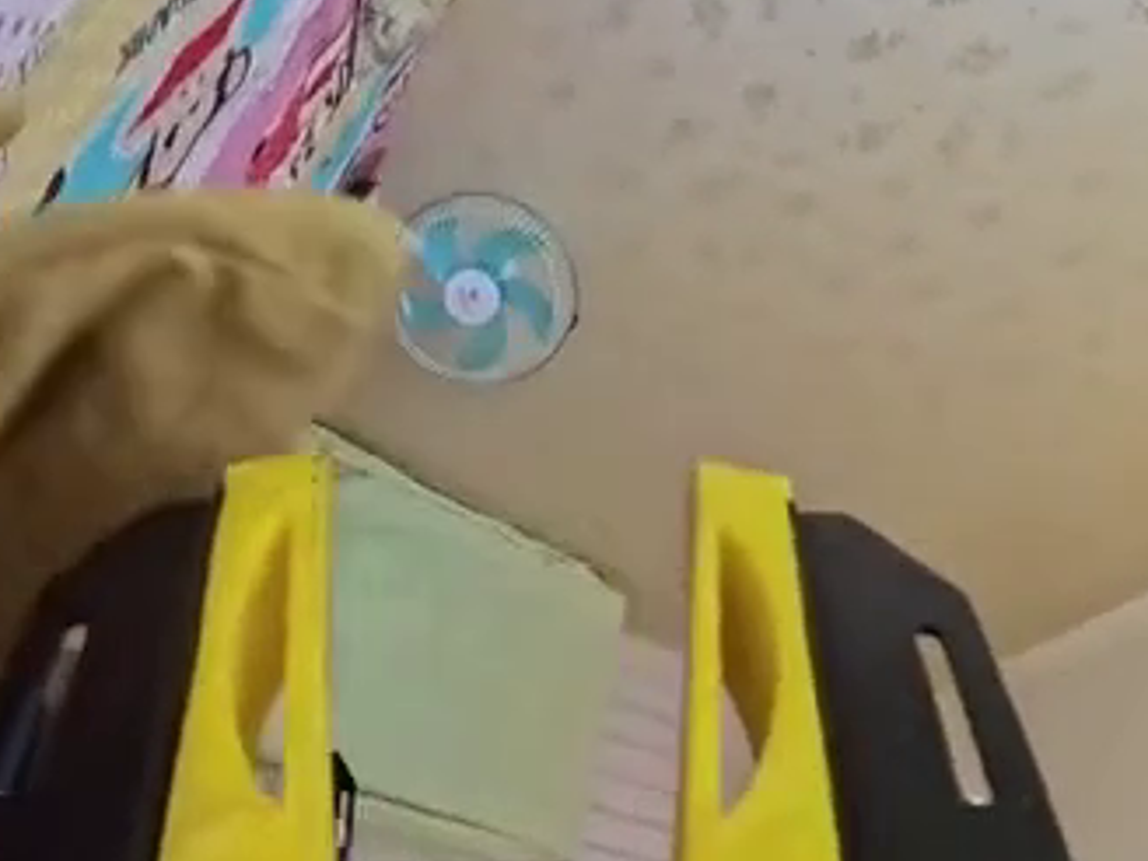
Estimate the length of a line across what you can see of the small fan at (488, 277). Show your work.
True size ≈ 36.5 cm
Opposite edges: (488, 194), (488, 386)
Apparent size = 386 - 194 = 192 px
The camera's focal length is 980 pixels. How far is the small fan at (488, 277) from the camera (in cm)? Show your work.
Distance from the camera = focal length · true size / apparent size = 980 · 36.5 / 192 = 186.3 cm
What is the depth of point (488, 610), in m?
2.876
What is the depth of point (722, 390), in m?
2.295
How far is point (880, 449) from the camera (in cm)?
234.5
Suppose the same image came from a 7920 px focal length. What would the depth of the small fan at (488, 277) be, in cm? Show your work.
Distance from the camera = focal length · true size / apparent size = 7920 · 36.5 / 192 = 1505.6 cm
